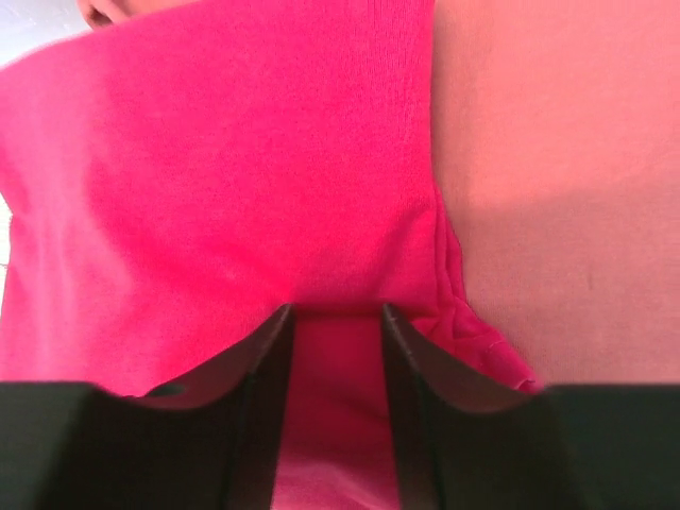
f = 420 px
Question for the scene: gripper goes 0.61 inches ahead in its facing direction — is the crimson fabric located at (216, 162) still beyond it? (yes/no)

Yes.

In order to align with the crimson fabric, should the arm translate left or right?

Left.

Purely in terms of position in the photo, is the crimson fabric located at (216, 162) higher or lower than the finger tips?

Higher.

